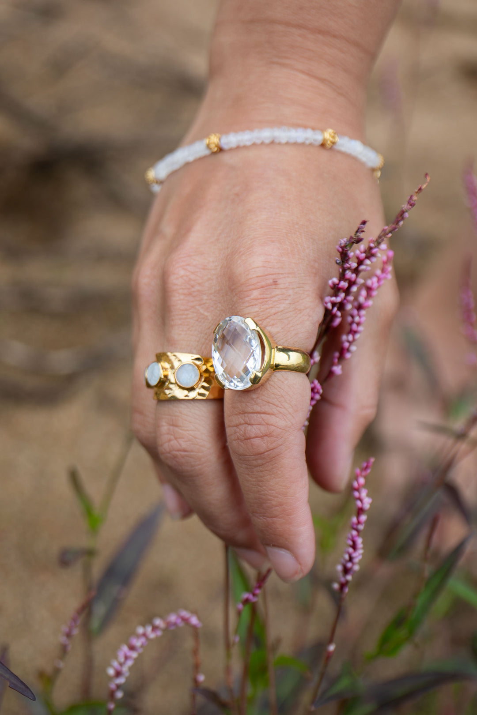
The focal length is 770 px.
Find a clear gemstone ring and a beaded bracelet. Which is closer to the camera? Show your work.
Clear gemstone ring: pixel (250, 355), depth ≈ 18.9 cm
Beaded bracelet: pixel (262, 137), depth ≈ 21.7 cm
Comparison: 18.9 < 21.7
Closer: clear gemstone ring
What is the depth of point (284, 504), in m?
0.196
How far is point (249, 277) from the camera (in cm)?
19.8
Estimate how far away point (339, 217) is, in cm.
20.7
